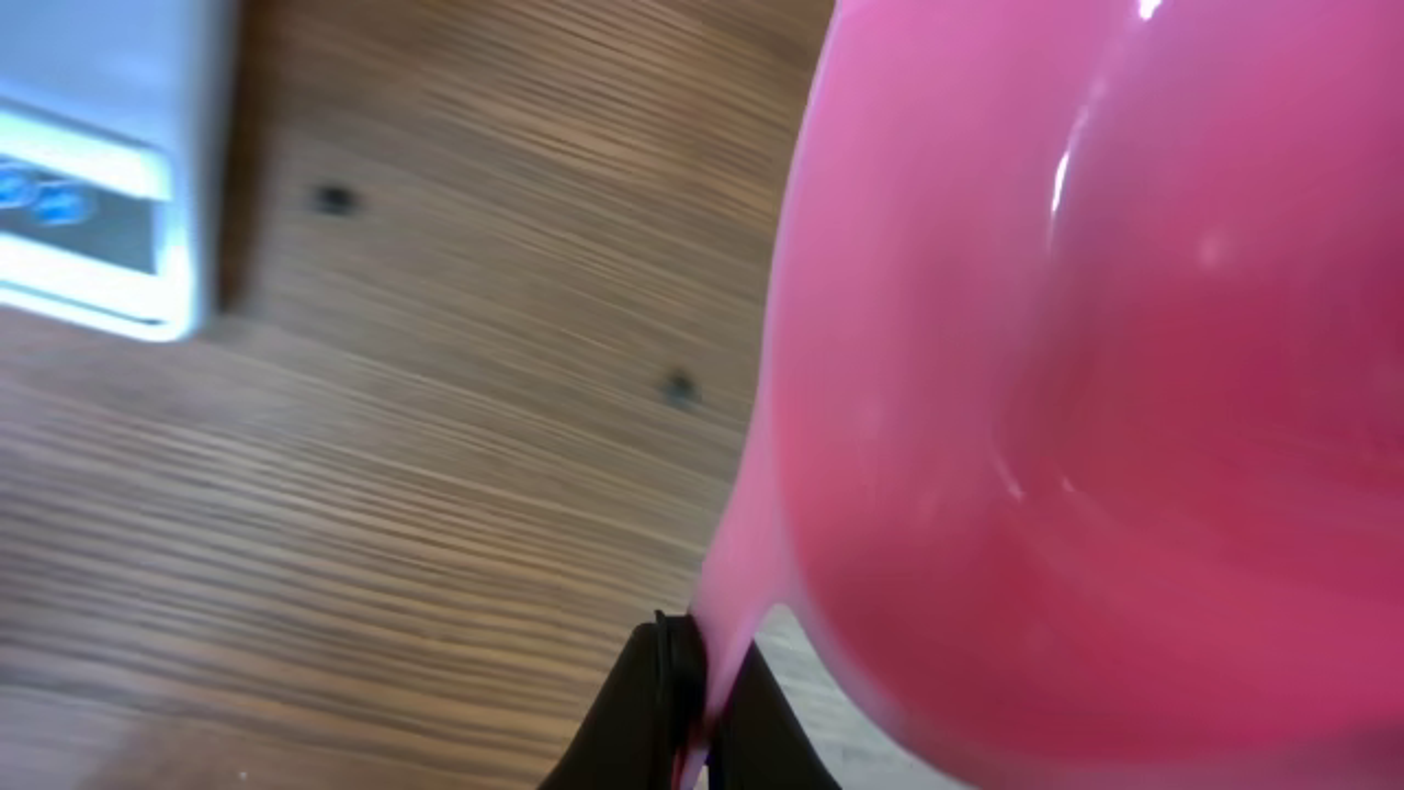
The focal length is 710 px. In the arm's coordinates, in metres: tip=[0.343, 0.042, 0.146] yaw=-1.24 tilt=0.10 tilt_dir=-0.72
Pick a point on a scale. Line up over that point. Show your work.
Scale: pixel (115, 66)
Spot straight below the gripper: (658, 325)
Offset right in the image: about -0.140 m
Offset up in the image: about 0.079 m
Image right, in the arm's axes = (cos(yaw), sin(yaw)) = (cos(-1.24), sin(-1.24)) = (0.325, -0.946)
Image up, in the arm's axes = (-sin(yaw), cos(yaw)) = (0.946, 0.325)
Move = offset right * image right + offset up * image up = -0.140 * (0.325, -0.946) + 0.079 * (0.946, 0.325) = (0.029, 0.158) m
Goal = tip + move = (0.343, 0.042) + (0.029, 0.158) = (0.372, 0.200) m
Distance to move = sqrt(0.029^2 + 0.158^2) = 0.161 m
Lined up already (within 0.02 m)? 0.161 >= 0.02, so no
